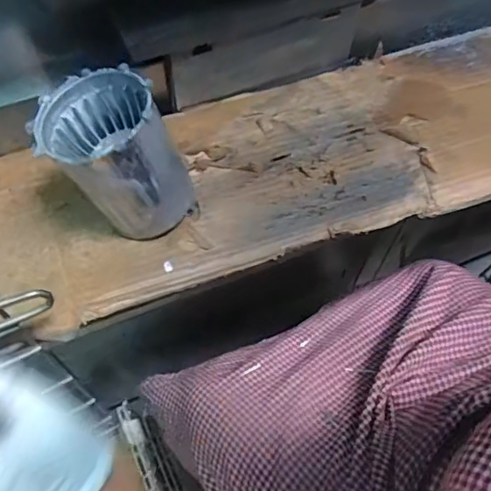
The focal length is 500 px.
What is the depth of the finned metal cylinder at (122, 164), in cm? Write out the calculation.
Opposite edges: (74, 76), (147, 241)
Actual size ≈ 15.3 cm
Size in the image = √((147 - 74)² + (241 - 76)²) = 180 px
Depth = focal length · actual size / size in the image = 500 · 15.3 / 180 = 42.5 cm
